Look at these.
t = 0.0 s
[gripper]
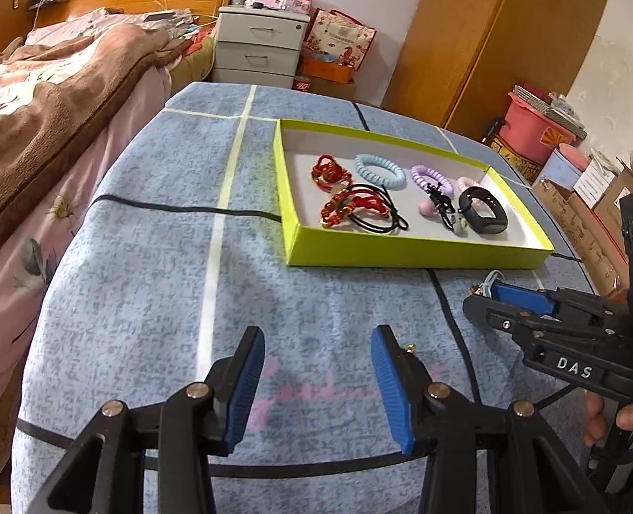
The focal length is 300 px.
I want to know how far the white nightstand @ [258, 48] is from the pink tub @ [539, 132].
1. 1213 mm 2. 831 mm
1
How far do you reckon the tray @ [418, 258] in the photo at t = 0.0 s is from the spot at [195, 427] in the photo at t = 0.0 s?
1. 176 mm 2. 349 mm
1
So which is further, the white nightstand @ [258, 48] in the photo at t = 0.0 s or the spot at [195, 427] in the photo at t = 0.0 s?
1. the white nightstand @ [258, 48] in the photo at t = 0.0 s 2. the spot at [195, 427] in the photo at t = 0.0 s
1
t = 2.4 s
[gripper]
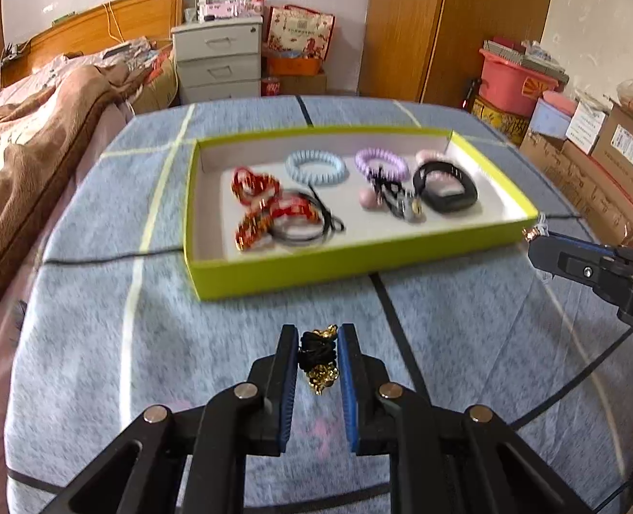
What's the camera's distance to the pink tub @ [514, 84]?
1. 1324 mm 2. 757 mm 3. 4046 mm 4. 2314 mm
2
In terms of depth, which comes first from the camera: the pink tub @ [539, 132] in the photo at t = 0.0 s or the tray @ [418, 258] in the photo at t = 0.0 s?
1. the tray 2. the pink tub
1
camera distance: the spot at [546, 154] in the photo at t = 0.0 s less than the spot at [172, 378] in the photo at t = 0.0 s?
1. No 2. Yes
1
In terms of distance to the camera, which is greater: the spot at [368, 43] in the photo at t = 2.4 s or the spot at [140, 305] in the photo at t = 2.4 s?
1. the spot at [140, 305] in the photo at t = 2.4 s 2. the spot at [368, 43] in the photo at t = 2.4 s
2
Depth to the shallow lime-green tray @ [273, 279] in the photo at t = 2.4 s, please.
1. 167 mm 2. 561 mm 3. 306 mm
1
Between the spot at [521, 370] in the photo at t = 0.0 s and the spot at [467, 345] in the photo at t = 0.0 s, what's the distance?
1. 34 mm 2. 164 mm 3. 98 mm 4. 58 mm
4
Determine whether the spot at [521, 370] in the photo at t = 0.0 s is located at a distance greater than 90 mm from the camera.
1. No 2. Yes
2
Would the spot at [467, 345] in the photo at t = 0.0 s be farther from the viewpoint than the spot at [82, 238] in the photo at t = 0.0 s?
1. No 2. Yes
2
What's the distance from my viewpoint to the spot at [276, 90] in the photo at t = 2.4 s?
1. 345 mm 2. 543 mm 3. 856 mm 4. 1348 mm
4
